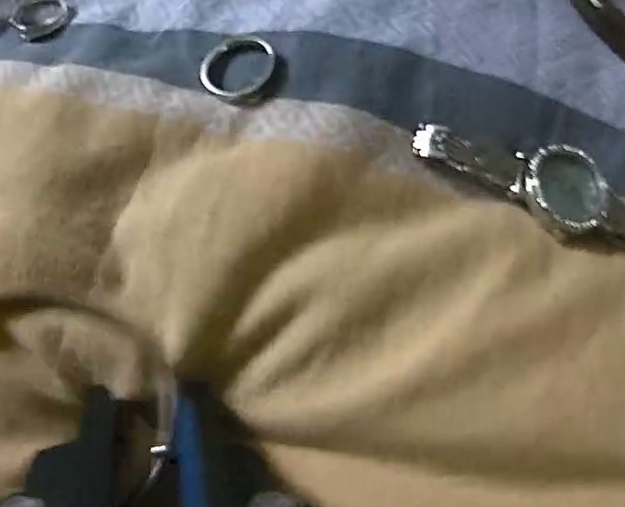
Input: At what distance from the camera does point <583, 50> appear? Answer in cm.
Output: 15.4
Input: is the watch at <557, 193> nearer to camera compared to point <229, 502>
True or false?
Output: False.
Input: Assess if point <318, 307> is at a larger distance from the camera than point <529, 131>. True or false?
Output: False.
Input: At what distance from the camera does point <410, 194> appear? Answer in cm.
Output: 12.5
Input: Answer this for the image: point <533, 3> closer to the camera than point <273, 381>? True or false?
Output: False.
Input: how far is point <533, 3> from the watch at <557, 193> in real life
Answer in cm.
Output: 7.5
